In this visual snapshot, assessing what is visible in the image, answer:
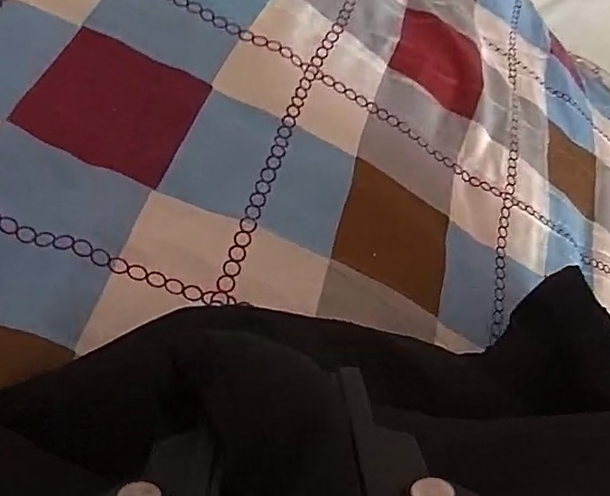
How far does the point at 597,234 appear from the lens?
15.95 inches

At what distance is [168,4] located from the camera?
0.834 ft

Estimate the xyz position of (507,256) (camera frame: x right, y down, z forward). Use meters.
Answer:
(0.125, 0.005, 0.326)

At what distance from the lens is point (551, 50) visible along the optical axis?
17.89 inches

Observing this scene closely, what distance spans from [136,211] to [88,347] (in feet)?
0.196

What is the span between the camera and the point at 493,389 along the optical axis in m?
0.209

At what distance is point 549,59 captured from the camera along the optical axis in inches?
17.55

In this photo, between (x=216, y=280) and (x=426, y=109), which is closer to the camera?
(x=216, y=280)

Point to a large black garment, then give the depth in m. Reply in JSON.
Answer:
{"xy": [518, 400], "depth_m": 0.208}

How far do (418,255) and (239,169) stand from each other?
4.15 inches

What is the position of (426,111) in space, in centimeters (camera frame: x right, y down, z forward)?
(7.6, -8.4, 33.1)

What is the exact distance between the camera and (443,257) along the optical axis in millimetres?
298

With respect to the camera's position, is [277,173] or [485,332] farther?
[485,332]

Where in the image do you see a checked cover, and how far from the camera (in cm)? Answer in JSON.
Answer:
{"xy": [68, 94], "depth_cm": 21.3}

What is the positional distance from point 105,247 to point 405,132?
190 millimetres

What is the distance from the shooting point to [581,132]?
0.438 metres

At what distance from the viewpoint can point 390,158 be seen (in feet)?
0.994

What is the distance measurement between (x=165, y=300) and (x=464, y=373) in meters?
0.121

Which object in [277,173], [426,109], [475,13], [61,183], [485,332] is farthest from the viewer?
[475,13]
